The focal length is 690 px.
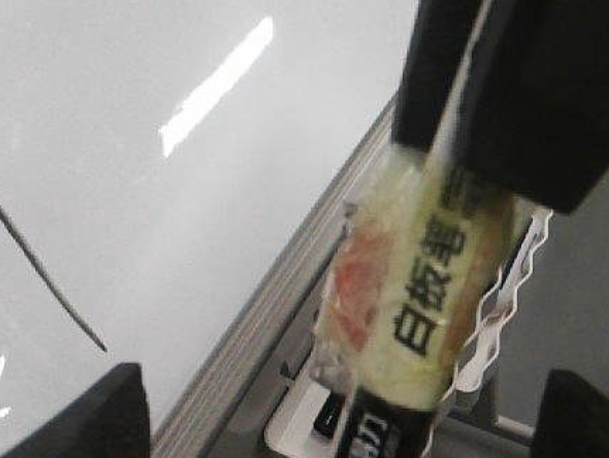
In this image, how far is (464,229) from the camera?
0.11 m

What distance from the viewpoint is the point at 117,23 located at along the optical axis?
0.27 meters

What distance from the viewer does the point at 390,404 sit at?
11.7cm

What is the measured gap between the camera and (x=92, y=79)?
0.26 metres

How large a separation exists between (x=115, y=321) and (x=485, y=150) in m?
0.18

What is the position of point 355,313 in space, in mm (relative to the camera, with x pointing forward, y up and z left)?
(122, -15, -9)

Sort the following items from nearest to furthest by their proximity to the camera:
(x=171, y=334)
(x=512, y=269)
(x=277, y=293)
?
(x=171, y=334)
(x=277, y=293)
(x=512, y=269)

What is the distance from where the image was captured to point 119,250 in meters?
0.25

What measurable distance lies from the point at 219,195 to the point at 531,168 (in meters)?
0.19

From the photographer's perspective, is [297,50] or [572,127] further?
[297,50]

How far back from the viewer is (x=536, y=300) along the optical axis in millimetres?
1344

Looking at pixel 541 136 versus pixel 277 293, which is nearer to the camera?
pixel 541 136

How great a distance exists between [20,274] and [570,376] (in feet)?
0.60

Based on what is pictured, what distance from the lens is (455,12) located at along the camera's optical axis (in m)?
0.12

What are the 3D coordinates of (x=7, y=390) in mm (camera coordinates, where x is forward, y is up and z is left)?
(226, -50, 92)

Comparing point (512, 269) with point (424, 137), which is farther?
point (512, 269)

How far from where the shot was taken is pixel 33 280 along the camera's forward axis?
0.773 ft

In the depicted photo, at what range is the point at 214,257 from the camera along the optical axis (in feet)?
0.90

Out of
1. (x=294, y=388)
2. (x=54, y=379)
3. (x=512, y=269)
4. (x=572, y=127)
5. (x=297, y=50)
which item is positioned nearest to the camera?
(x=572, y=127)

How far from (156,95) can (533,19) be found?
0.631 feet

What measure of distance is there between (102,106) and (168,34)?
43 millimetres

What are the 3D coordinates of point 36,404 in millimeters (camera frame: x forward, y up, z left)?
(230, -56, 85)
